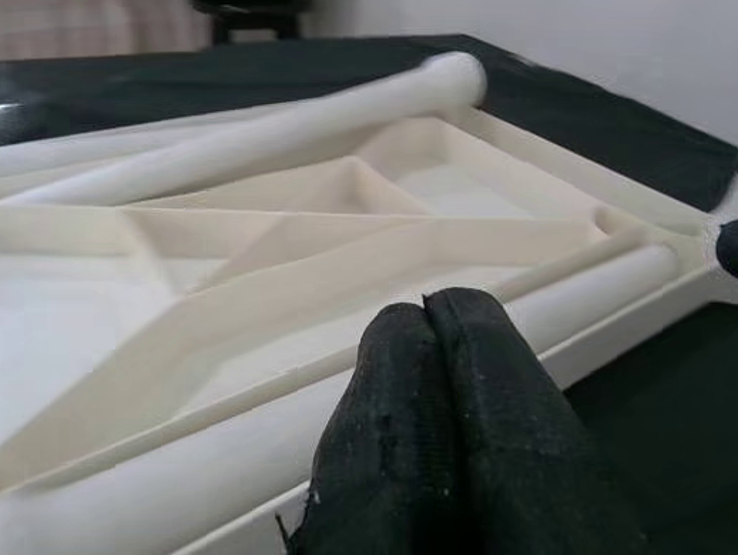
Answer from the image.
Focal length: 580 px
The spot at 562,67 appears at a camera distance of 79.6 centimetres.
The vector from the spot at 438,70 to the spot at 445,223 has a length of 19.7 centimetres.
Checking the spot at 262,541 against the spot at 84,254, the farther from the camera turns out to be the spot at 84,254.
